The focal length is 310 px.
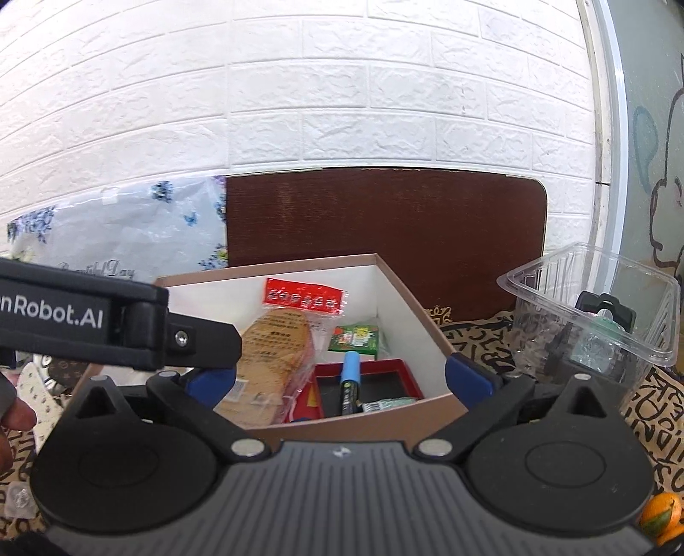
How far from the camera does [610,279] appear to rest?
1.711ft

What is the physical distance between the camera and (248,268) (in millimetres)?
398

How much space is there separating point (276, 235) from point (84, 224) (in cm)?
31.4

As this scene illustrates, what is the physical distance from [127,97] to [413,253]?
49.4cm

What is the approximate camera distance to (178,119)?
36.8cm

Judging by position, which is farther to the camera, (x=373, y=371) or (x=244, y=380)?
(x=373, y=371)

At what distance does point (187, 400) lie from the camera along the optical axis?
72 mm

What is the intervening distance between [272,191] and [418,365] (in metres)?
0.274

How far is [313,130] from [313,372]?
313 millimetres

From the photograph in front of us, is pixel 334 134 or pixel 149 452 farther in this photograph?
pixel 334 134

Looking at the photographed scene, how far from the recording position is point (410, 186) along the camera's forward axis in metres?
0.409

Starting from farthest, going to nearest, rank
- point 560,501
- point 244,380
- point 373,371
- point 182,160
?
point 182,160, point 373,371, point 244,380, point 560,501

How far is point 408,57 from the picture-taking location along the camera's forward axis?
1.256 feet

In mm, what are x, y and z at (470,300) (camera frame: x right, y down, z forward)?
(201, 35, 473)

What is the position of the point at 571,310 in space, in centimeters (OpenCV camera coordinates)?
(22.3, 3.1, 25.3)

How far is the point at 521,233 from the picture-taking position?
0.446m

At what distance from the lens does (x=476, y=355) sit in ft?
1.275

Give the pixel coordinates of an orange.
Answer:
(660, 516)
